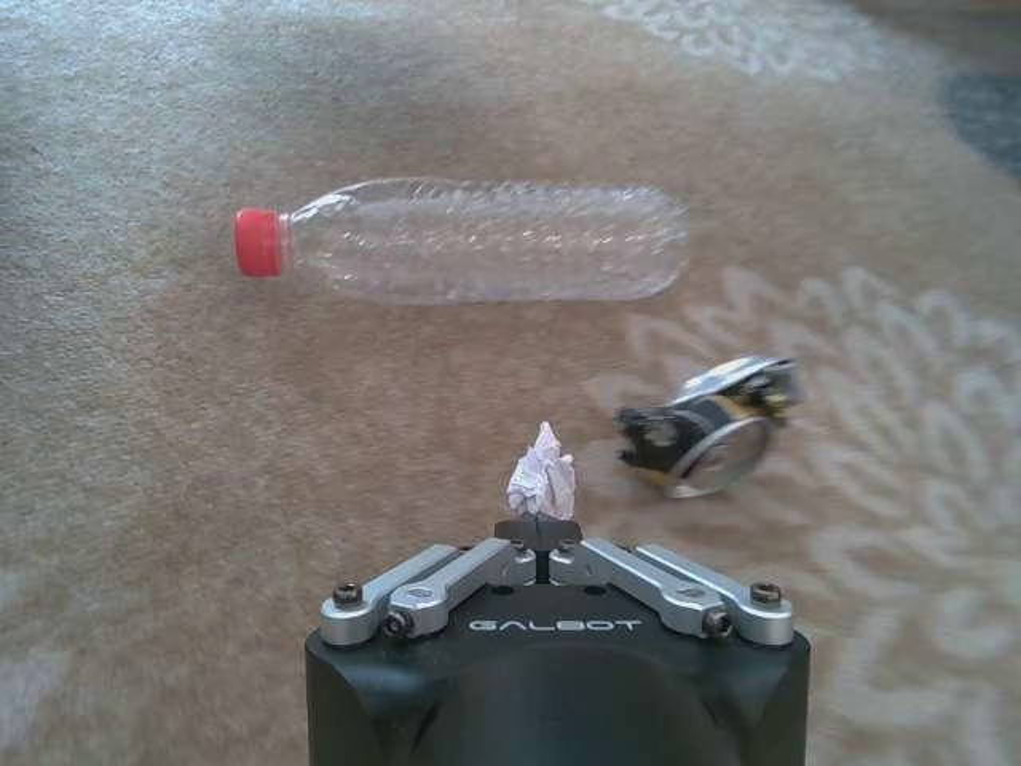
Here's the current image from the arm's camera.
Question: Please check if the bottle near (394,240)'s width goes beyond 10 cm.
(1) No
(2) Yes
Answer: (1)

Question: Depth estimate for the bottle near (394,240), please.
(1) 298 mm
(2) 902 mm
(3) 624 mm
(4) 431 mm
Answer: (1)

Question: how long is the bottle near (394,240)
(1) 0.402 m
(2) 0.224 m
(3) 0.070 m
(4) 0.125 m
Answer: (2)

